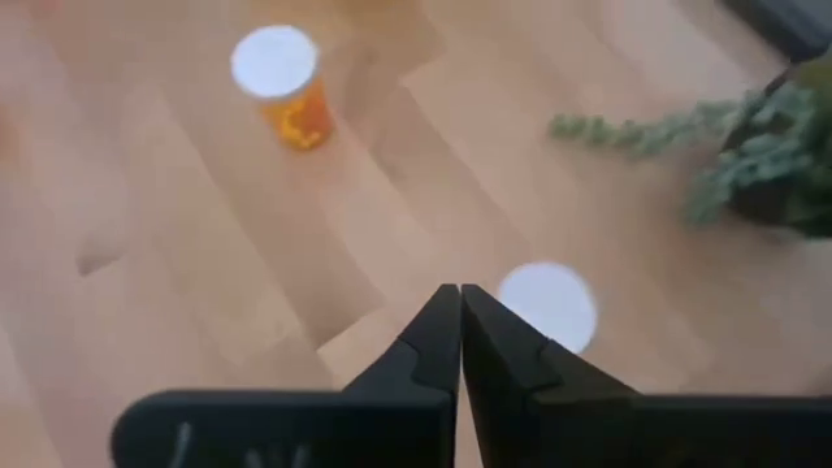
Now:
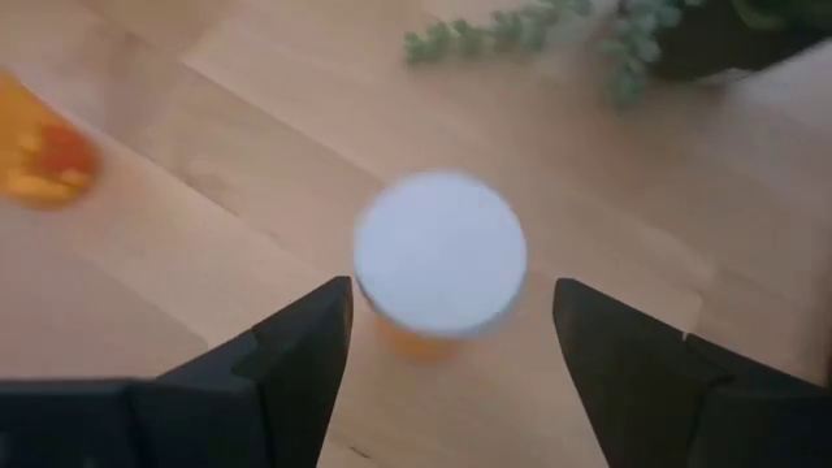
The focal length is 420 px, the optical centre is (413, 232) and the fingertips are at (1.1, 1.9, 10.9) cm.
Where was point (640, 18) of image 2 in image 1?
[737, 163]
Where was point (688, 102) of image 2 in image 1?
[751, 238]
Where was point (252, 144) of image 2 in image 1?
[427, 156]
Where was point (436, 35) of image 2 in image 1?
[577, 122]
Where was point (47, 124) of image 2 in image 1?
[312, 96]
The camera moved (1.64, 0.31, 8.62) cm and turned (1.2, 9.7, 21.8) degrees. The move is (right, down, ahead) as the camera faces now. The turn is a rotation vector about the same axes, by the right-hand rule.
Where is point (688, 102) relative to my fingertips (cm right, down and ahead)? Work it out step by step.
Match in image 1: (751, 238)
Lens distortion: small
Corrected for the turn = (751, 238) rotated by (-1.2, -9.7, -21.8) degrees = (631, 146)
Parallax in x = 631 − 688 = -57 px
Pixels from centre = 631 − 413 = 218 px
Depth = (focal length × move right − pixels from centre × move ahead) ÷ parallax = (420 × 1.64 − 218 × 8.62) ÷ (-57) = (688.8 − 1879.16) ÷ (-57) = -1190.36 ÷ (-57) = 20.9 cm
Right of the camera ≈ 13.8 cm
Down from the camera ≈ -6.6 cm
From the fingertips = (right, down, depth) − fingertips = (13.8, -6.6, 20.9) − (1.1, 1.9, 10.9) = (12.7, -8.5, 10.0) cm
Is that point where the fingertips would close? no
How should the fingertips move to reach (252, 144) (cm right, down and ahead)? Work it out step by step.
Match in image 1: (427, 156)
Lens distortion: small
Corrected for the turn = (427, 156) rotated by (-1.2, -9.7, -21.8) degrees = (329, 178)
Parallax in x = 329 − 252 = 77 px
Pixels from centre = 329 − 413 = -84 px
Depth = (focal length × move right − pixels from centre × move ahead) ÷ parallax = (420 × 1.64 − (-84) × 8.62) ÷ 77 = (688.8 − (-724.08)) ÷ 77 = 1412.88 ÷ 77 = 18.3 cm
Right of the camera = (x − centre x) × depth ÷ focal length = (252 − 413) × 18.3 ÷ 420 = -7.0 cm
Down from the camera = (y − centre y) × depth ÷ focal length = (144 − 232) × 18.3 ÷ 420 = -3.8 cm
From the fingertips = (right, down, depth) − fingertips = (-7.0, -3.8, 18.3) − (1.1, 1.9, 10.9) = (-8.1, -5.7, 7.4) cm
Is that point where the fingertips would close? no
